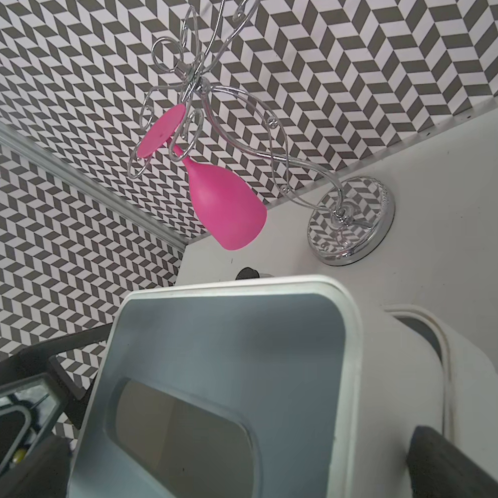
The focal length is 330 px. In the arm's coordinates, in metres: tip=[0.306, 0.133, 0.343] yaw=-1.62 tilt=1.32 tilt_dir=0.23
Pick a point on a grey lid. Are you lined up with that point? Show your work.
Grey lid: at (244, 354)
Spot straight below the gripper: (256, 460)
Offset right in the picture: about 0.001 m
Offset up in the picture: about 0.030 m
Picture right, in the arm's axes = (cos(yaw), sin(yaw)) = (cos(-1.62), sin(-1.62)) = (-0.049, -0.999)
Picture up, in the arm's axes = (-sin(yaw), cos(yaw)) = (0.999, -0.049)
Move = offset right * picture right + offset up * picture up = 0.001 * (-0.049, -0.999) + 0.030 * (0.999, -0.049) = (0.030, -0.002) m
Target = tip + move = (0.306, 0.133) + (0.030, -0.002) = (0.336, 0.131) m
Distance to move = sqrt(0.030^2 + (-0.002)^2) = 0.030 m
Lined up (within 0.02 m)? 0.030 >= 0.02, so no
